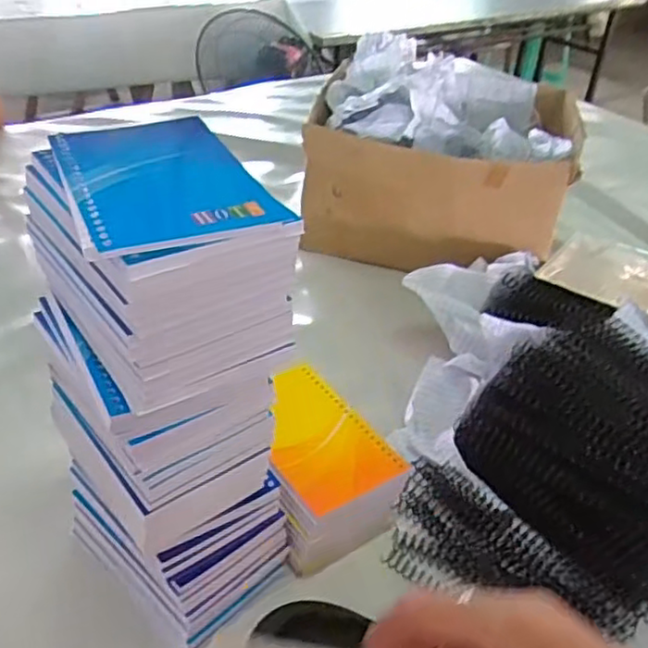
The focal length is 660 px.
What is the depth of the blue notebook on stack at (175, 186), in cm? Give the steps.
Endpoints: (81, 247), (300, 218)
Actual size: about 10.2 cm
Size in pixels = sqrt((300 - 81)^2 + (247 - 218)^2) = 221 px
Depth = focal length * actual size / size in pixels = 660 * 10.2 / 221 = 30.5 cm
